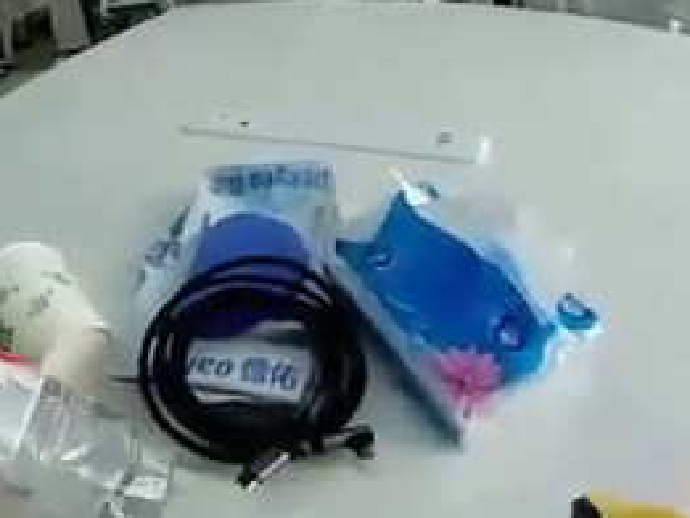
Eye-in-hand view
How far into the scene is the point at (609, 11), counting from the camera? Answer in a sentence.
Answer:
That's 98.8 centimeters.
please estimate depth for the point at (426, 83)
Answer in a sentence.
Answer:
That's 66.9 centimeters.
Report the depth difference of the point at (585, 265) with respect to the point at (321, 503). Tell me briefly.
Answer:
13.0 centimeters more distance.
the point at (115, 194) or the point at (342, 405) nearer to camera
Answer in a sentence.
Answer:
The point at (342, 405) is closer.
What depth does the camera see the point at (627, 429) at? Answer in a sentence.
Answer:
Its depth is about 27.8 centimeters.
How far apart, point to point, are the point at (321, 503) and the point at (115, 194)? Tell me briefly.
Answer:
~36.4 centimeters
